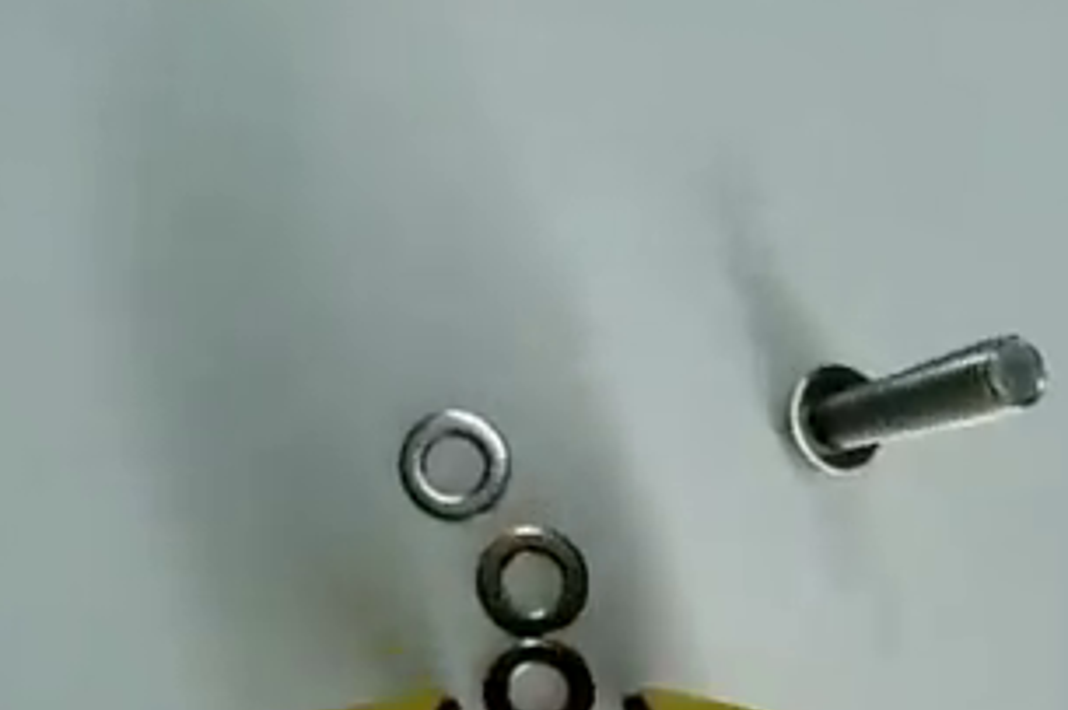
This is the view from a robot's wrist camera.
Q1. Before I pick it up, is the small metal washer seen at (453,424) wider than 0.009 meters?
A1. yes

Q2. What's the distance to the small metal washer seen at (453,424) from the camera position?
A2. approx. 13.1 centimeters

